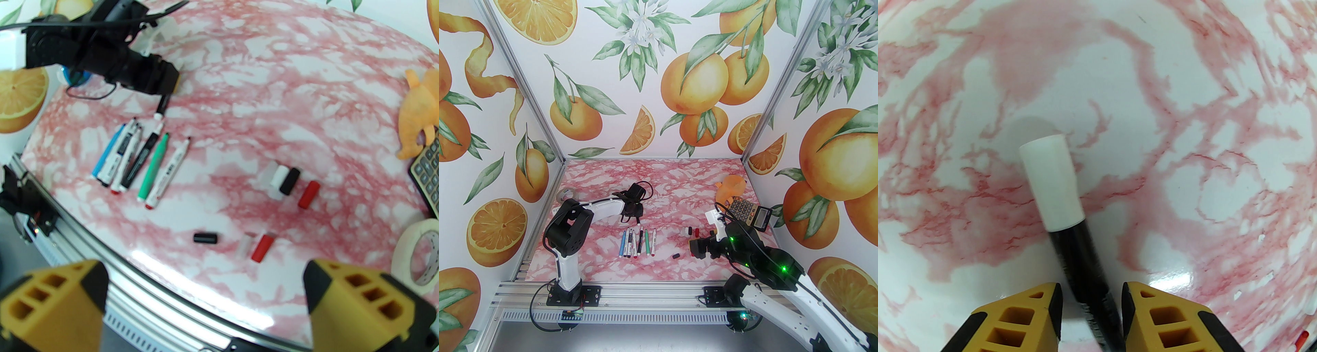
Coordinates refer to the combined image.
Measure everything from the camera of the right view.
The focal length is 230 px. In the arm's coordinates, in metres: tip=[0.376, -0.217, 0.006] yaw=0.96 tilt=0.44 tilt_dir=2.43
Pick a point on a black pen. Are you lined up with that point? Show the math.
Black pen: at (1087, 272)
Spot straight below the gripper: (1079, 283)
Gap right in the picture ≈ 0.002 m
Gap up in the picture ≈ 0.013 m
Picture right, in the arm's axes = (cos(yaw), sin(yaw)) = (cos(0.96), sin(0.96)) = (0.574, 0.819)
Picture up, in the arm's axes = (-sin(yaw), cos(yaw)) = (-0.819, 0.574)
Move = gap right * picture right + gap up * picture up = 0.002 * (0.574, 0.819) + 0.013 * (-0.819, 0.574) = (-0.009, 0.009) m
Target = tip + move = (0.376, -0.217) + (-0.009, 0.009) = (0.367, -0.208) m
Length of the move = sqrt((-0.009)^2 + 0.009^2) = 0.013 m
Lined up (within 0.02 m)? 0.013 < 0.02, so yes
